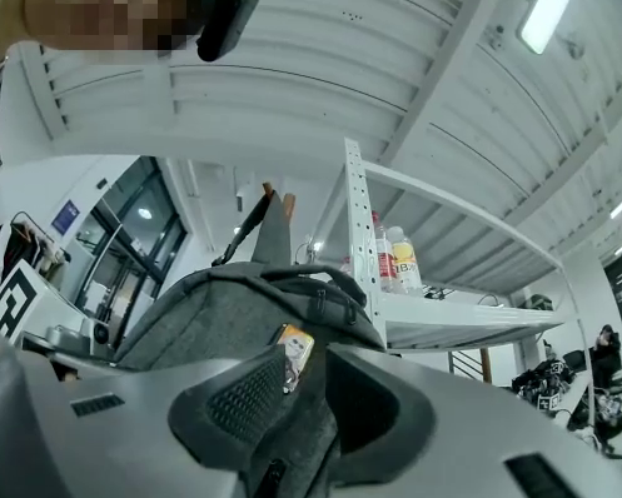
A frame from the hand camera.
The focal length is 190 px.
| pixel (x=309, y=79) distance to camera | 1.027 m |
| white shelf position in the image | (x=456, y=314) |
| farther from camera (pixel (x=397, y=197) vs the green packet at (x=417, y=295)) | green packet not visible |
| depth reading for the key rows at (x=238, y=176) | not in view |
